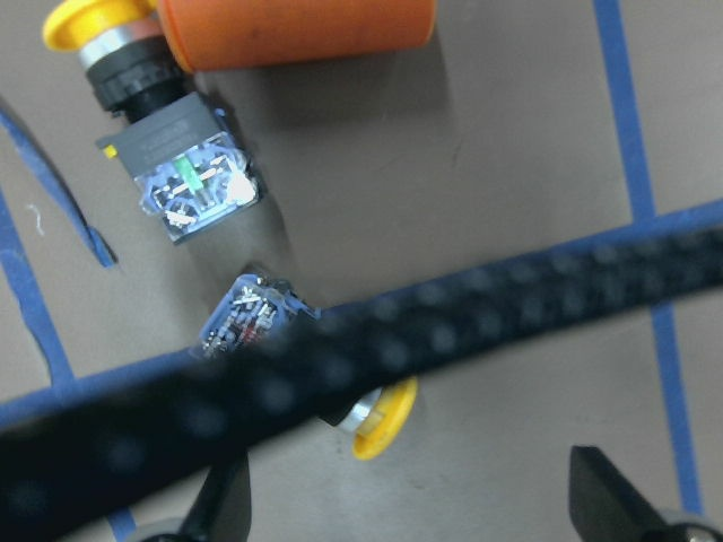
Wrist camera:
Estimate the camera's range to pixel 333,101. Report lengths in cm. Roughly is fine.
19cm
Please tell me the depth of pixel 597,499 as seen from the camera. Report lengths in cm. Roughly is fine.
13cm
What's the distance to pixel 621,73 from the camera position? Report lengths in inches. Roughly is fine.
8in
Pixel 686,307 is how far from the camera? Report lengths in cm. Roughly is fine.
22cm
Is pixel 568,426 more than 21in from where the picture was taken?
No
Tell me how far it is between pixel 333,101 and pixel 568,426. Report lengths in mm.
168mm
